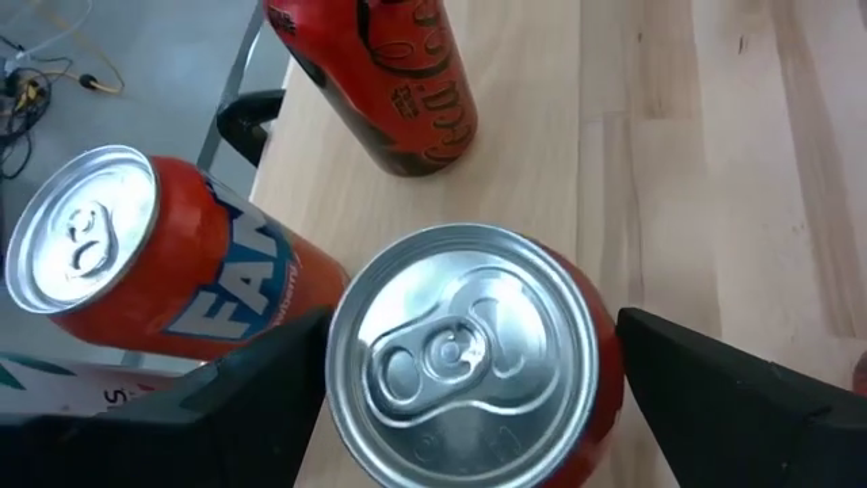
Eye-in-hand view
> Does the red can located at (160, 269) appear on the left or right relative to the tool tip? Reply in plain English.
To reach the red can located at (160, 269), the hand has to go left.
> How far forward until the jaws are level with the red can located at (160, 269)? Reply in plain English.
Along the tool axis, the red can located at (160, 269) sits beyond the tool tip by 18 mm.
